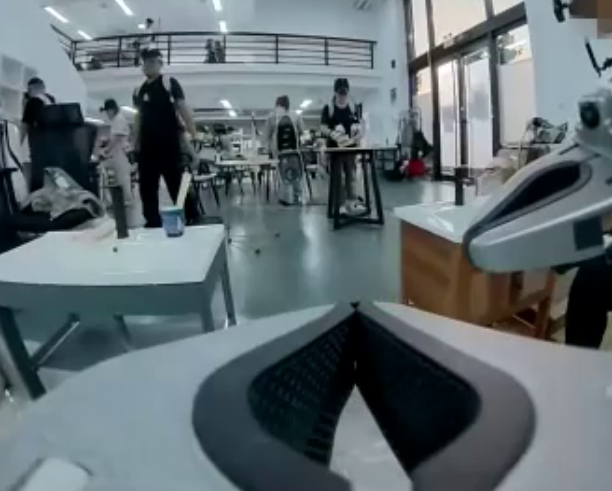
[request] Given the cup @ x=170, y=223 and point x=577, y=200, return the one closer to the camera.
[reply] point x=577, y=200
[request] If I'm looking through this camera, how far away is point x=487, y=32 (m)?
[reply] 2.77m
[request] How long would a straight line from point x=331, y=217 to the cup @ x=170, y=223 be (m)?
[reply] 2.18m
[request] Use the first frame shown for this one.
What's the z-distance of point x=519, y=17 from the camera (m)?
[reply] 2.16m
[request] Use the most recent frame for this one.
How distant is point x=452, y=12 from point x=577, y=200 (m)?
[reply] 5.66m
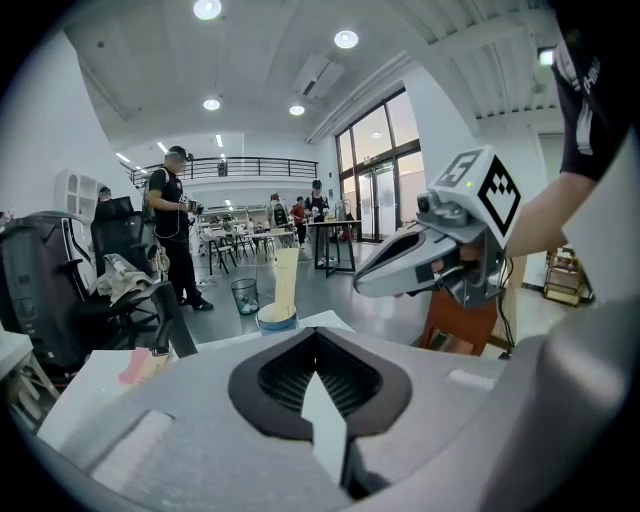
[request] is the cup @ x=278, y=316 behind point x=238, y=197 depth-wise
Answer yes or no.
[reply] no
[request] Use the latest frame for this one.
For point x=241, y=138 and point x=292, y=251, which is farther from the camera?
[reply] point x=241, y=138
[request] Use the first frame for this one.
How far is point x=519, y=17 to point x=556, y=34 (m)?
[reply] 0.87m
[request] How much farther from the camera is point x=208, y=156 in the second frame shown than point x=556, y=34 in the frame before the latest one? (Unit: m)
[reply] 2.58m
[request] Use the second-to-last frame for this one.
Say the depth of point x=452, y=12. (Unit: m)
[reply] 3.34m
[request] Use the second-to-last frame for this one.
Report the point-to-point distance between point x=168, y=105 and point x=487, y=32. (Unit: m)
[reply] 4.35m
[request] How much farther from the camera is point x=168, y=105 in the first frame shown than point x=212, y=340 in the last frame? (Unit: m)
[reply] 1.28m
